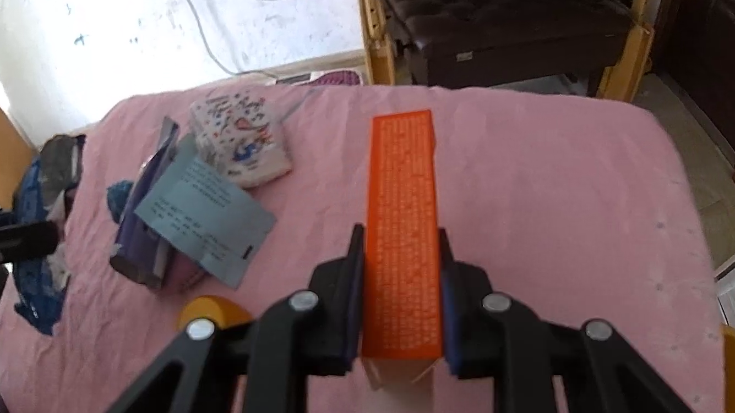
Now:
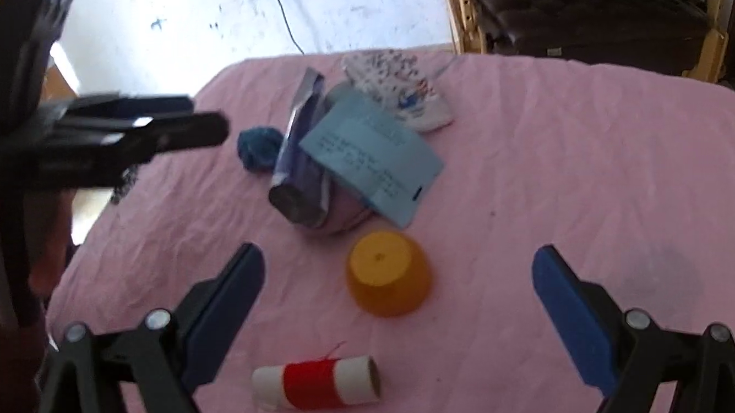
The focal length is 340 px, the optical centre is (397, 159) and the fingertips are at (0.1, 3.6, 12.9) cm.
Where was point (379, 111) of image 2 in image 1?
[207, 171]
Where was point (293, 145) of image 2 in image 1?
[131, 211]
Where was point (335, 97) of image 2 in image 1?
[176, 153]
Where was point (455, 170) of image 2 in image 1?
[287, 226]
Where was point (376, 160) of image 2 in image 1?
[200, 225]
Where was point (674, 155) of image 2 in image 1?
[545, 200]
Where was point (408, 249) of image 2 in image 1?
[221, 317]
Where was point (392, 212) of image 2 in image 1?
[221, 274]
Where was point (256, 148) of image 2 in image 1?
[119, 203]
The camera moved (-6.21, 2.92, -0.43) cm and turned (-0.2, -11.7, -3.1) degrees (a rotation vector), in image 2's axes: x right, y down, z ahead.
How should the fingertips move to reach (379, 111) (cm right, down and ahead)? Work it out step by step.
Match in image 1: (207, 171)
Lens distortion: too large to triangulate
Depth: about 19.7 cm
Right of the camera = (x - centre x) * depth / focal length = (379 - 397) * 19.7 / 340 = -1.0 cm
Down from the camera = (y - centre y) * depth / focal length = (111 - 159) * 19.7 / 340 = -2.8 cm
Offset = (right, down, depth) - fingertips = (-1.0, -2.8, 19.7) - (0.1, 3.6, 12.9) = (-1.1, -6.4, 6.8) cm
Between the fingers? no
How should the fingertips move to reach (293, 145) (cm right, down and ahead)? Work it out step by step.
Match in image 1: (131, 211)
Lens distortion: too large to triangulate
Depth: about 17.5 cm
Right of the camera = (x - centre x) * depth / focal length = (293 - 397) * 17.5 / 340 = -5.4 cm
Down from the camera = (y - centre y) * depth / focal length = (145 - 159) * 17.5 / 340 = -0.7 cm
Offset = (right, down, depth) - fingertips = (-5.4, -0.7, 17.5) - (0.1, 3.6, 12.9) = (-5.5, -4.3, 4.6) cm
Between the fingers? no
